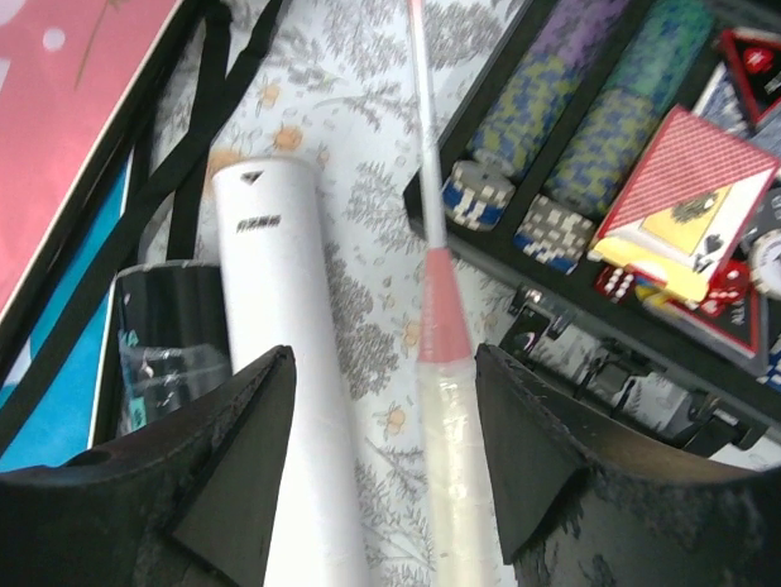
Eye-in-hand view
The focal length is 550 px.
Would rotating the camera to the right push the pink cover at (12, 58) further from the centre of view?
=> yes
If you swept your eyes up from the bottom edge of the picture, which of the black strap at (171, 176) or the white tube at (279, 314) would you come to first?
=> the white tube
